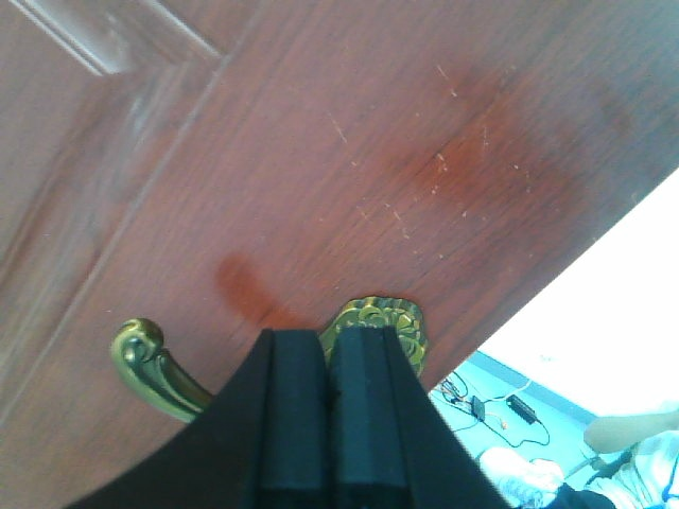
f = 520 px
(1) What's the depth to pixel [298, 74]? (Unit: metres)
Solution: 0.205m
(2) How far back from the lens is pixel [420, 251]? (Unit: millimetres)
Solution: 241mm
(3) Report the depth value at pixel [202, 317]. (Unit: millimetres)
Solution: 251mm
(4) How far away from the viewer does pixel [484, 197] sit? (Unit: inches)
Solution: 8.6in
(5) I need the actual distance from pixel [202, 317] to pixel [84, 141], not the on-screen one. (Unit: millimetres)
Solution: 94mm
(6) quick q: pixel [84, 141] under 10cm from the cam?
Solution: No
